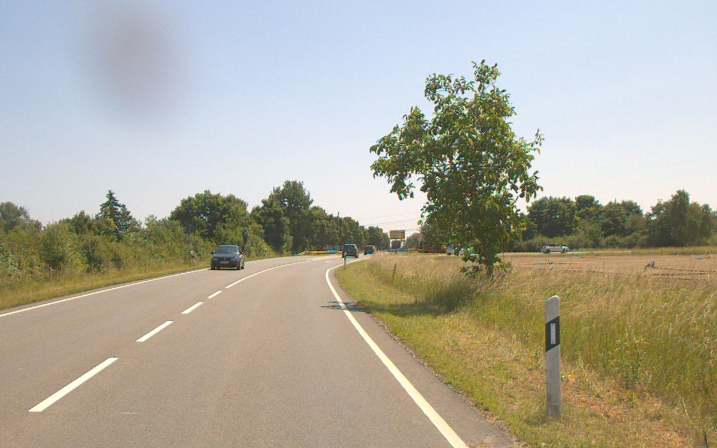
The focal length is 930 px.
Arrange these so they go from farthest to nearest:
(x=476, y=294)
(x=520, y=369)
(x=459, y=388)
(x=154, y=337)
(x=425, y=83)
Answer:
(x=425, y=83), (x=476, y=294), (x=154, y=337), (x=520, y=369), (x=459, y=388)

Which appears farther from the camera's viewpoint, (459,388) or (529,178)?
(529,178)

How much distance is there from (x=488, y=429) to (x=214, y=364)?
4753 millimetres

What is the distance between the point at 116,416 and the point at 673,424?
507 centimetres

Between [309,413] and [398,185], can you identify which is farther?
[398,185]

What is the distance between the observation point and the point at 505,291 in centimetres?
1944

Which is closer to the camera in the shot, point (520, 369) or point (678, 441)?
point (678, 441)

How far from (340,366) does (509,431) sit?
4158 millimetres

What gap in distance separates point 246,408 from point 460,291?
1383 cm

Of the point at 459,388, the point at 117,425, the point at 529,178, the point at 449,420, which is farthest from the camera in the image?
the point at 529,178

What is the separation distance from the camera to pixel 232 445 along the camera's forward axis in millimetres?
6984

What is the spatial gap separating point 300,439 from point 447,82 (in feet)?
61.1

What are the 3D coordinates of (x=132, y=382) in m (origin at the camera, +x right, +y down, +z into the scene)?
(-2.49, 1.67, 10.03)

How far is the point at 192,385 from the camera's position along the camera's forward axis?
391 inches

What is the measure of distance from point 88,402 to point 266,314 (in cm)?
1127

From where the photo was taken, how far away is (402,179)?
24.4 metres

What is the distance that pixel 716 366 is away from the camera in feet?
31.0

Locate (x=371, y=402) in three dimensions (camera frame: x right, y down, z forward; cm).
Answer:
(12, 165, 897)

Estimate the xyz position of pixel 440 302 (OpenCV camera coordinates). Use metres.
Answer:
(2.10, 1.91, 23.87)

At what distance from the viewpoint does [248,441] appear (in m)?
7.11

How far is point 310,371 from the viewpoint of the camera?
36.9 ft

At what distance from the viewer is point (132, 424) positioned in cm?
765

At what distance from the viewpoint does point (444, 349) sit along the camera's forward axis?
46.0 ft
